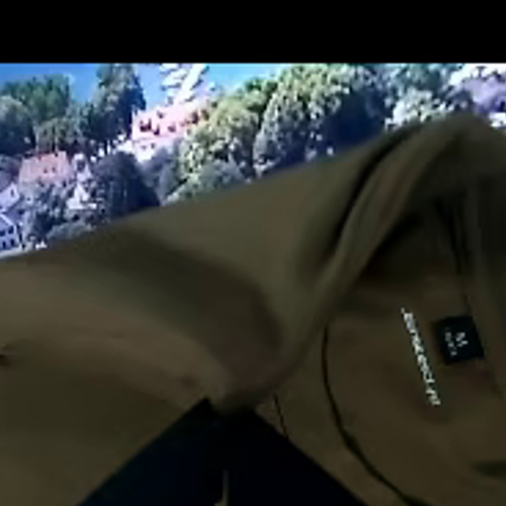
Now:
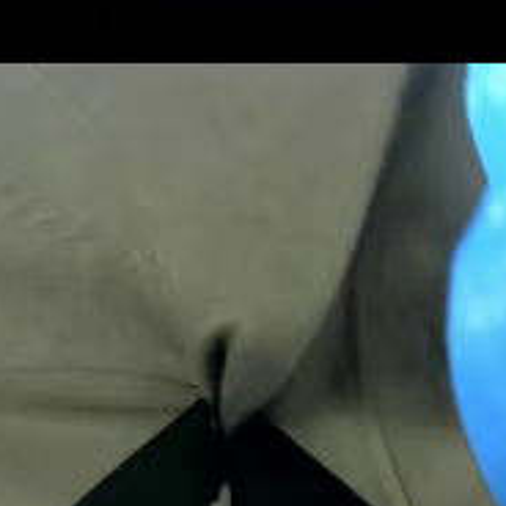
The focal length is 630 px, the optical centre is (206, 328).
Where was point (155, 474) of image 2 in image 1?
on the gripper
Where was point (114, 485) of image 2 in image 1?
on the gripper
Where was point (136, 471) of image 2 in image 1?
on the gripper
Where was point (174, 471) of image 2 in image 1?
on the gripper
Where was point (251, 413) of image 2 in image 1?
on the gripper
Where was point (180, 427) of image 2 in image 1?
on the gripper
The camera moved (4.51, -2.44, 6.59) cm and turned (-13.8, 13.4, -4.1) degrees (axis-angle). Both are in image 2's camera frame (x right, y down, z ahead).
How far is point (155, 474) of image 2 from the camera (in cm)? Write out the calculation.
In image 1: it moves with the camera, so can't triangulate
Depth ~ 11.6 cm
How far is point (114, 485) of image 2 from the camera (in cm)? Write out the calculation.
In image 1: it moves with the camera, so can't triangulate
Depth ~ 11.2 cm
